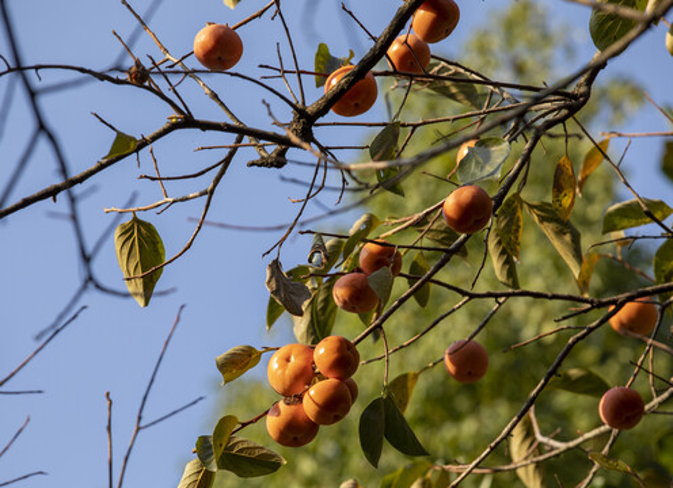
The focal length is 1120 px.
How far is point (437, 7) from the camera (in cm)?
138.5
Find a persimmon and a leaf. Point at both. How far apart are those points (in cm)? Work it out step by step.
Persimmon: at (354, 92), depth ≈ 132.3 cm
Leaf: at (139, 256), depth ≈ 133.7 cm
Gap in the image plane ≈ 32.3 cm
Depth gap = 133.7 - 132.3 = 1.4 cm
Total distance = √(gap in the image plane² + depth gap²) = √(32.3² + 1.4²) = 32.3 cm
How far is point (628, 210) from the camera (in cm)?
150.9
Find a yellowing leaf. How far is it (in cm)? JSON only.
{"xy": [563, 189], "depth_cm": 148.5}
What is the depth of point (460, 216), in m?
1.264
